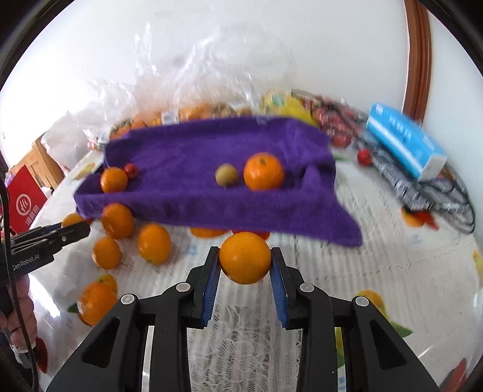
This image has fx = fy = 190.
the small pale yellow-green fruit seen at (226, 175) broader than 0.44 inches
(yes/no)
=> Yes
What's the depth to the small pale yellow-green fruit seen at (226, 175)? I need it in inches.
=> 8.2
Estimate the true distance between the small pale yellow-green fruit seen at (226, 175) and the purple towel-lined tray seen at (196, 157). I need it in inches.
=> 3.7
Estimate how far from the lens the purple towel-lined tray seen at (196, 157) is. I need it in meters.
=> 0.274
